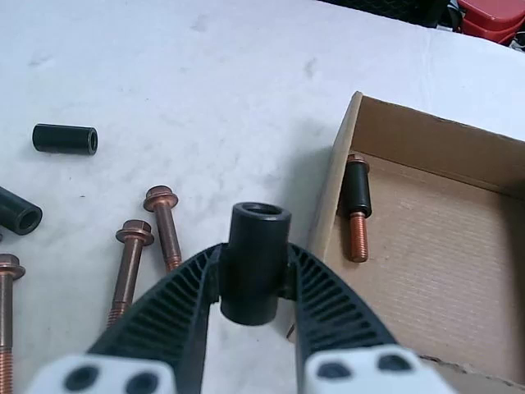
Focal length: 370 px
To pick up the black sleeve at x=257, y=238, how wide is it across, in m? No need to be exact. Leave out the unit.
0.02
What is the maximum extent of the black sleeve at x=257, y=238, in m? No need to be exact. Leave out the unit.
0.04
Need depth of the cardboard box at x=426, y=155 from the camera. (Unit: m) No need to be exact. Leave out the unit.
0.26
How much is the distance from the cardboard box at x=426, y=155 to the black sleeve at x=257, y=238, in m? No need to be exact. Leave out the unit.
0.19
